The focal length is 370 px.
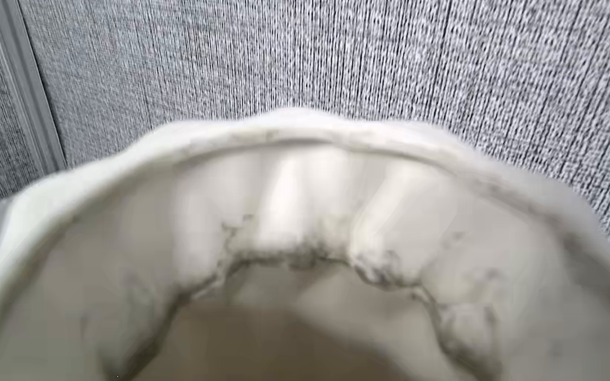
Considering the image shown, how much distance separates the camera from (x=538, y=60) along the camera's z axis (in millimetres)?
277

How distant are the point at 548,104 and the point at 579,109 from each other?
20mm

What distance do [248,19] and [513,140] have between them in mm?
289

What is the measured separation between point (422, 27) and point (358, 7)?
62 millimetres

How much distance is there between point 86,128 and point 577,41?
70.0 cm

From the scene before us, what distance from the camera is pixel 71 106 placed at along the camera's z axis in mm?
659

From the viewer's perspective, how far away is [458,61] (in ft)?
1.01

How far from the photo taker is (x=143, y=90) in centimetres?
54.8

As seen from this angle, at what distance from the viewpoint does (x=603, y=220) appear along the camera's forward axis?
0.29 m

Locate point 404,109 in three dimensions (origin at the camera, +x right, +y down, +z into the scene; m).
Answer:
(0.092, -0.070, 0.350)

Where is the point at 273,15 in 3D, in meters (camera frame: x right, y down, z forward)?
(-0.034, -0.171, 0.395)

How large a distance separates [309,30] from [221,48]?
127mm

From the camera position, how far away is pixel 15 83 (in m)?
0.66

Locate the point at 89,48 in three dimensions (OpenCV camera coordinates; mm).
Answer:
(-334, -205, 576)

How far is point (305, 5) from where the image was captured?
0.37 m

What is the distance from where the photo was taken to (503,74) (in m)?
0.29

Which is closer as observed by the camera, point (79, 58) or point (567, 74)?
point (567, 74)

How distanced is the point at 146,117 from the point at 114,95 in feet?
0.23

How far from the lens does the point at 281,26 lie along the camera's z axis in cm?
39.3
